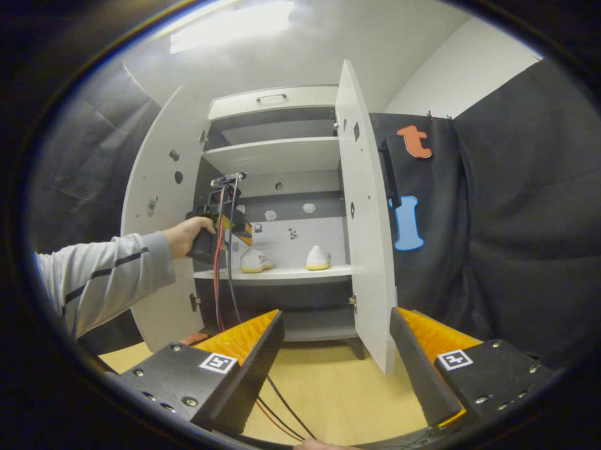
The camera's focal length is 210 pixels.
The distance of the surface at column 257, row 148 from the surface at column 457, row 116 is about 1252 mm.
Measured from the camera, the surface at column 457, row 116 is 812 mm away.
Out of the surface at column 456, row 151 and the surface at column 257, row 148, the one further from the camera is the surface at column 456, row 151.
The distance from the camera to the surface at column 323, row 179 is 833 mm.
Between the surface at column 188, row 211 and the surface at column 420, row 96, the one closer to the camera is the surface at column 188, row 211.
Measured from the camera, the surface at column 354, row 334 is 460 mm away.
